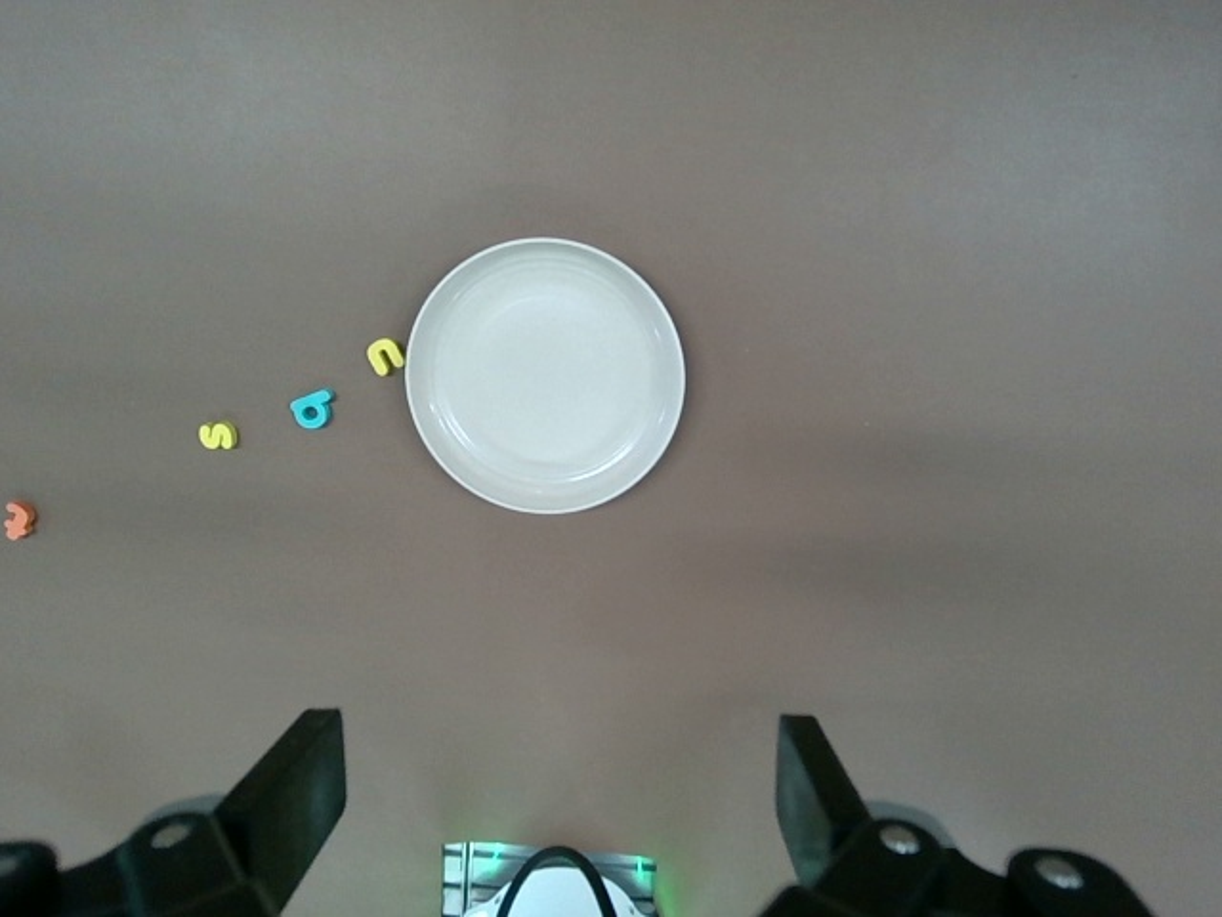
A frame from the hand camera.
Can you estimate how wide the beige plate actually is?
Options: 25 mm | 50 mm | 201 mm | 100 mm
201 mm
